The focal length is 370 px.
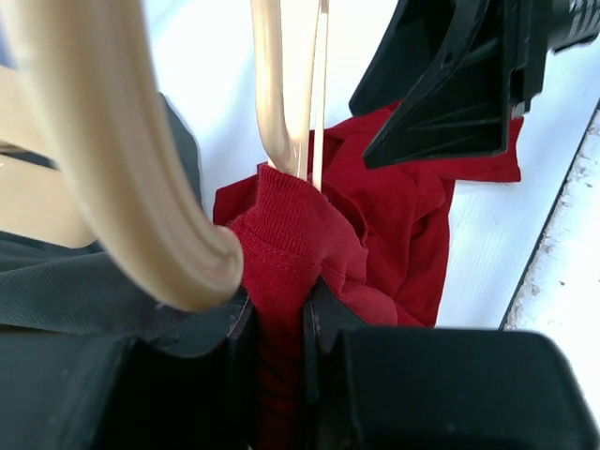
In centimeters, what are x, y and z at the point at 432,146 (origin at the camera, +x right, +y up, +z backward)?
(8.1, 5.0, -21.6)

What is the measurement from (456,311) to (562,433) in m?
0.39

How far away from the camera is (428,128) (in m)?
0.21

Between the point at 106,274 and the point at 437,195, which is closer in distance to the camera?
the point at 106,274

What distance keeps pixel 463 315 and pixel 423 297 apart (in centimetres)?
4.9

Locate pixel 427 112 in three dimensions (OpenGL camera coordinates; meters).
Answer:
(0.071, 0.064, -0.198)

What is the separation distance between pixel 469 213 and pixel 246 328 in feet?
1.23

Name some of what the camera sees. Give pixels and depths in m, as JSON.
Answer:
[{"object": "collar", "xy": [291, 211], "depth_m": 0.101}]

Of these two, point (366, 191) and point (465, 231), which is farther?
point (465, 231)

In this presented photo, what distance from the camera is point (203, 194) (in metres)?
0.45

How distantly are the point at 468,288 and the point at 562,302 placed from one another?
0.303 ft

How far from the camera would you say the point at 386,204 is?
359 millimetres

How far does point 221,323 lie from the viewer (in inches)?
3.38

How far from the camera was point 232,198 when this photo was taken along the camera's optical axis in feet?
1.44

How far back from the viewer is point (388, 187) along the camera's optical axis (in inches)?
14.16

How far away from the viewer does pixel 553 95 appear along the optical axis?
408 millimetres

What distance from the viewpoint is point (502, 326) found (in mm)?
377

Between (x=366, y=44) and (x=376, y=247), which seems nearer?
(x=376, y=247)
